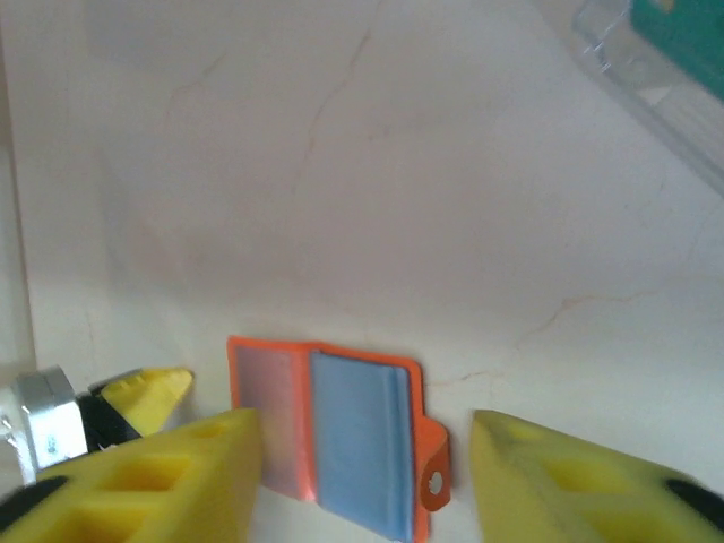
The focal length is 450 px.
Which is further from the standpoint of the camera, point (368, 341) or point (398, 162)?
point (368, 341)

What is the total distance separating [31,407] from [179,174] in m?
0.192

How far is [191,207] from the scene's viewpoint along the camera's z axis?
343mm

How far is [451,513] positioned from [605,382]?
0.350 ft

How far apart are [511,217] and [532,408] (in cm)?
8.4

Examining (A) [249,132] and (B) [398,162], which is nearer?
(B) [398,162]

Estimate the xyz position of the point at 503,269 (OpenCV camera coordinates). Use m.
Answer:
(0.064, -0.001, 0.196)

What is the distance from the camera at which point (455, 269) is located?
8.30 inches

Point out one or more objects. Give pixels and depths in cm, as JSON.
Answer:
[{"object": "blue card", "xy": [361, 440], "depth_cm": 24.7}, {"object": "teal credit card", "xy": [684, 28], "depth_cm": 14.8}]

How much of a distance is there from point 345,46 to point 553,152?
0.127 metres

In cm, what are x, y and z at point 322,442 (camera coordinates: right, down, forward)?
(-2.2, 10.3, 26.8)

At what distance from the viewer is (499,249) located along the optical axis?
0.645ft

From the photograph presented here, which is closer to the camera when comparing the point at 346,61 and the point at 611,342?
the point at 611,342

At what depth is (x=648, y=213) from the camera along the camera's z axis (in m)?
0.160

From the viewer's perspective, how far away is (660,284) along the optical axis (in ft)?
0.527

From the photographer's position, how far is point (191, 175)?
339 mm

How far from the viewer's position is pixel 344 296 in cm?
25.6

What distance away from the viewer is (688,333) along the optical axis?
0.157 meters
